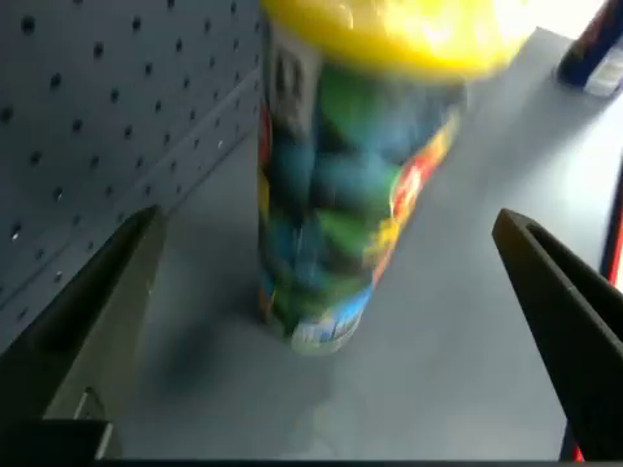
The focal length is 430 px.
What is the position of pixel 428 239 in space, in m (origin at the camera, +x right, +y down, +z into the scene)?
(0.085, 0.004, 0.311)

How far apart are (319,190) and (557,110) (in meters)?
0.36

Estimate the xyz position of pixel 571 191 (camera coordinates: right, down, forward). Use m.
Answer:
(0.208, -0.034, 0.346)

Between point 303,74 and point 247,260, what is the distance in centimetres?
19.8

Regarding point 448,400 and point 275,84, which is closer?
point 275,84

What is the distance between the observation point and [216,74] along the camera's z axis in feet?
0.95

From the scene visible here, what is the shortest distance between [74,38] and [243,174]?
164 millimetres

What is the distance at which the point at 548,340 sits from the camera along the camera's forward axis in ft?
0.34

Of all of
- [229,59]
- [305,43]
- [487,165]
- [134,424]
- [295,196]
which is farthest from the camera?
[487,165]

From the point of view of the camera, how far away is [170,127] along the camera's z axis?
0.27m

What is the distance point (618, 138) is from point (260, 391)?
0.38 m

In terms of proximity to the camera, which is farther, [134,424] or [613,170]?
[613,170]

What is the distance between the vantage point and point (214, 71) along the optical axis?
0.29m

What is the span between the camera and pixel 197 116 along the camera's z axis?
0.943 feet

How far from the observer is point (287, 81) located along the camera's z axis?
4.38 inches

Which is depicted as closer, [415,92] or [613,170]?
[415,92]

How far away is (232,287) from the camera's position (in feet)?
0.91

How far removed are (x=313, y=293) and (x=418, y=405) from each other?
10.7 cm

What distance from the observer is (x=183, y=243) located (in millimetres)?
295

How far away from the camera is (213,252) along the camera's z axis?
0.29m

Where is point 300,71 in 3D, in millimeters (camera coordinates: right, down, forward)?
(-3, -40, 107)

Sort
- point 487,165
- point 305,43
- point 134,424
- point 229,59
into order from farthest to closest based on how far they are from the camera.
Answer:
point 487,165
point 229,59
point 134,424
point 305,43

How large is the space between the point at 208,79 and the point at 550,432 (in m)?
0.30
